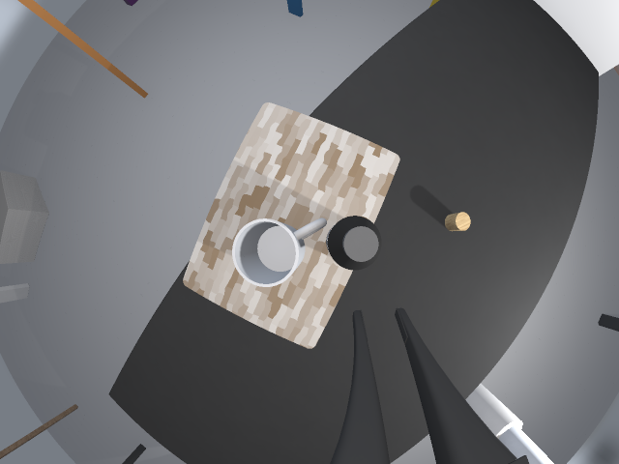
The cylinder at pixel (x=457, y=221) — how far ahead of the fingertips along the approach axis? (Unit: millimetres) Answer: 182 mm
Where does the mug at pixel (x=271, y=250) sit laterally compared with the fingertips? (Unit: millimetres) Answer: Left by 92 mm
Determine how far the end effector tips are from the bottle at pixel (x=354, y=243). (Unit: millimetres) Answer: 88 mm
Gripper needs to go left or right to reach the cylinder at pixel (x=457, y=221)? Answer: Right
